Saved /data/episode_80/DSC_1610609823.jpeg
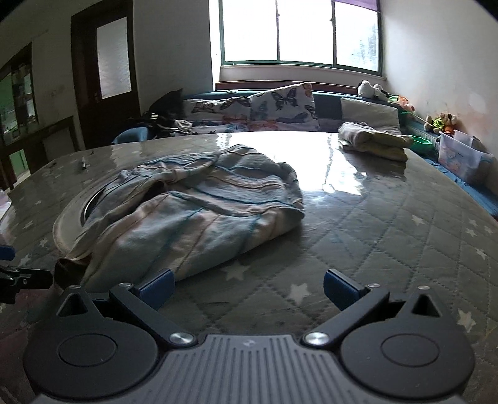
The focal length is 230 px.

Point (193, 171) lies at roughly 29.1 centimeters from the camera.
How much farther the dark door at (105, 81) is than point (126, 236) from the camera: 187.9 centimeters.
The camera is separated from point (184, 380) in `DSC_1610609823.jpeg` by 4.3 centimeters.
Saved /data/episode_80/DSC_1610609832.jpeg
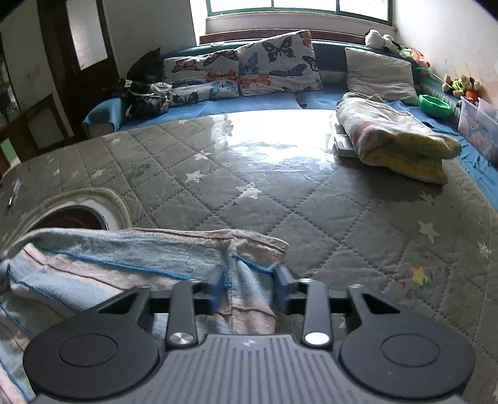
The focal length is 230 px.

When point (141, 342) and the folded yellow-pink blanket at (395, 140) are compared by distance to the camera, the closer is point (141, 342).
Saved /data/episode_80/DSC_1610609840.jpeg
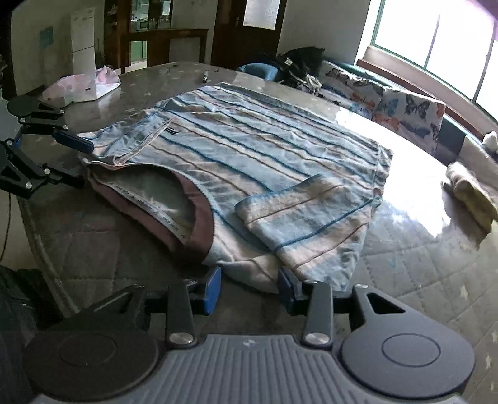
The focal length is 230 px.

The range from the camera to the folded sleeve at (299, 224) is 21.3 centimeters.
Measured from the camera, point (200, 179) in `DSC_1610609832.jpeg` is 25.8 centimeters away.
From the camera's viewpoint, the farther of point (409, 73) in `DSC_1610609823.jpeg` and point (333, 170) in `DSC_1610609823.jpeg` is point (409, 73) in `DSC_1610609823.jpeg`.
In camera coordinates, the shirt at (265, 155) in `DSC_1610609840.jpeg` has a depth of 29.5 centimeters.
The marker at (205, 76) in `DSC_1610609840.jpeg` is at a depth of 53.7 centimeters.
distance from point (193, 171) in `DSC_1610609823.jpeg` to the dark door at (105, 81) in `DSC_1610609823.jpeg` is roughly 293.3 centimeters
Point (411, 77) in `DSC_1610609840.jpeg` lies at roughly 167.5 centimeters from the camera.
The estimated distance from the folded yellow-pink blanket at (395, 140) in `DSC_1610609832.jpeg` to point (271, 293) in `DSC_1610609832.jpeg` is 21.4 centimeters.
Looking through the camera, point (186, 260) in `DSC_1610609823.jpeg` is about 18.7 centimeters away.
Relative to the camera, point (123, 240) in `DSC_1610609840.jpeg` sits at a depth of 17.9 centimeters.
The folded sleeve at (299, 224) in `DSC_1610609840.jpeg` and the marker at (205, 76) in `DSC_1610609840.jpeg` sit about 53.2 centimeters from each other.
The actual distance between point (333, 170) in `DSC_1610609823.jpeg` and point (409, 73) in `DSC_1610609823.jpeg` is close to 248.8 centimeters.
